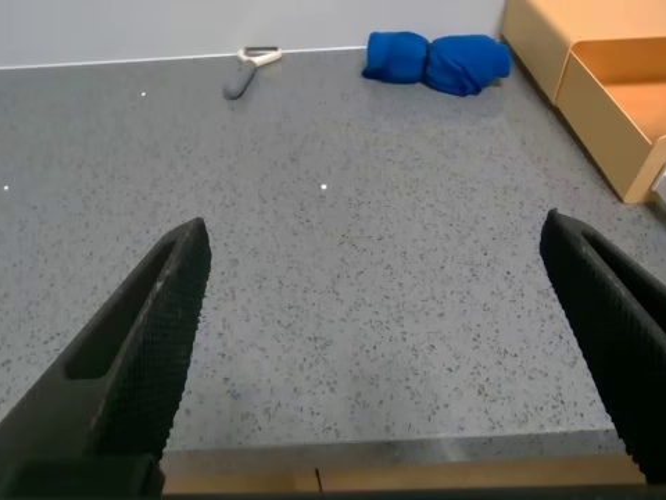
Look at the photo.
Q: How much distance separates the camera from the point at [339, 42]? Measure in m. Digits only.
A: 0.627
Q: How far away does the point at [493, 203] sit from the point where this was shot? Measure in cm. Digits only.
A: 39.0
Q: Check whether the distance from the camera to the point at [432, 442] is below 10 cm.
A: no
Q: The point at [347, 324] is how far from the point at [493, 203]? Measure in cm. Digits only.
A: 17.9
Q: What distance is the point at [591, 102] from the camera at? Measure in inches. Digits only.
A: 16.5
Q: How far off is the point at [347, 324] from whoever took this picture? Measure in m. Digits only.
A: 0.309
